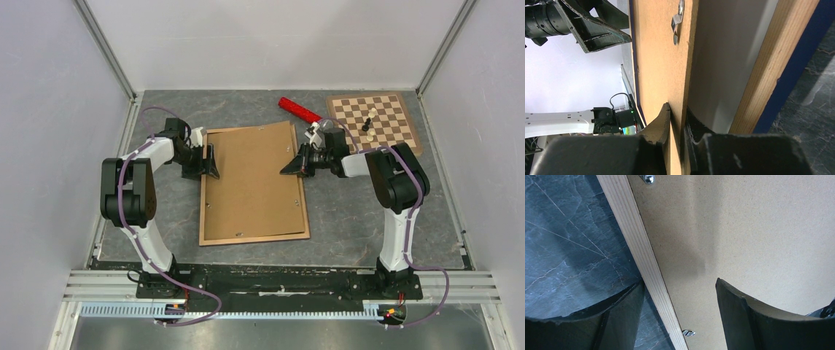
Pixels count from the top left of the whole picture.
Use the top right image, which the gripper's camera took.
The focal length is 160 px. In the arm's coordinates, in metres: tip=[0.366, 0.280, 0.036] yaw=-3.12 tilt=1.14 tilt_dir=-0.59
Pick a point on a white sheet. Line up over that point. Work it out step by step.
White sheet: at (715, 65)
Going straight down, the gripper lands at: (703, 100)
Offset right in the image ~ 0.015 m
Offset up in the image ~ 0.039 m
Image right, in the arm's axes = (cos(yaw), sin(yaw)) = (cos(-3.12), sin(-3.12)) = (-1.000, -0.022)
Image up, in the arm's axes = (-sin(yaw), cos(yaw)) = (0.022, -1.000)
Move = offset right * image right + offset up * image up = 0.015 * (-1.000, -0.022) + 0.039 * (0.022, -1.000) = (-0.014, -0.039) m
Target = tip + move = (0.366, 0.280) + (-0.014, -0.039) = (0.352, 0.241) m
Length of the move = sqrt((-0.014)**2 + (-0.039)**2) = 0.041 m
Lined up to begin with (within 0.02 m)? 0.041 >= 0.02, so no
